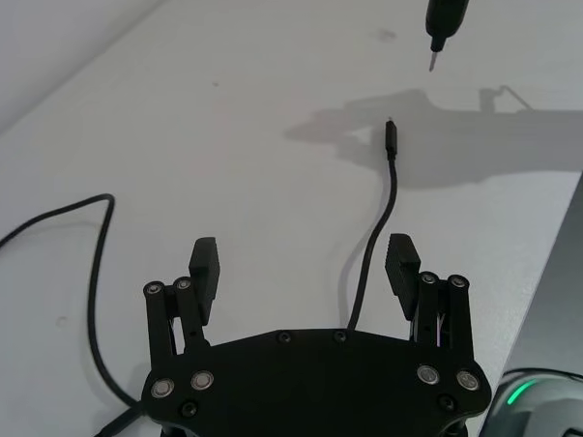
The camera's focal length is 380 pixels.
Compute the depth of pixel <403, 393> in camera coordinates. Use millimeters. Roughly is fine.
96 mm.

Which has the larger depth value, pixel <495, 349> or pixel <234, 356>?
Pixel <495, 349>.

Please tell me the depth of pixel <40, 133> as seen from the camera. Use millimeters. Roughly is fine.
398 mm.

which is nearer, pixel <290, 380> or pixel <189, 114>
Pixel <290, 380>.

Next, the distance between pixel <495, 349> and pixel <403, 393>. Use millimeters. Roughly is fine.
171 mm.

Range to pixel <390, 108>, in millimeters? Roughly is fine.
392 mm.

